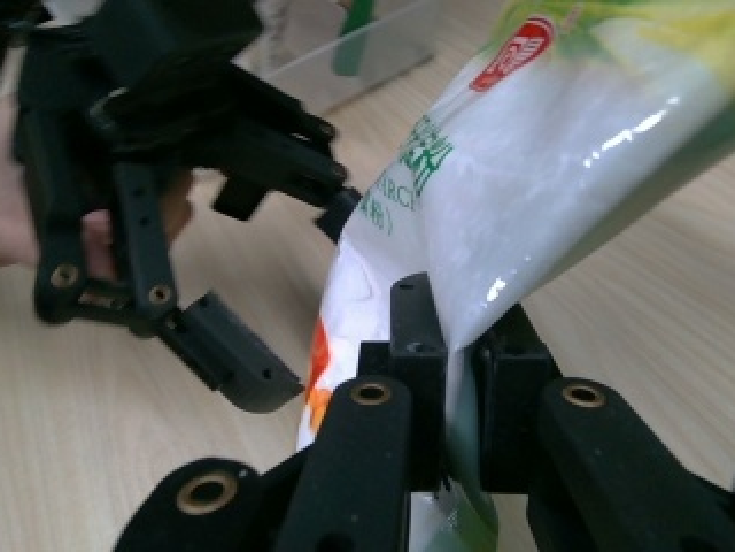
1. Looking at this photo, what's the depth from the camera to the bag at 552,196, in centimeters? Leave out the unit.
7.3
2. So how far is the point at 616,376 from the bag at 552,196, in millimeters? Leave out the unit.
172
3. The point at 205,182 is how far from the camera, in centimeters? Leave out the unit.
33.5
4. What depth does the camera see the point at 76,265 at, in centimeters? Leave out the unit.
13.9
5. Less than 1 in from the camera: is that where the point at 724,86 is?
nope
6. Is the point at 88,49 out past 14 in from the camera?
nope
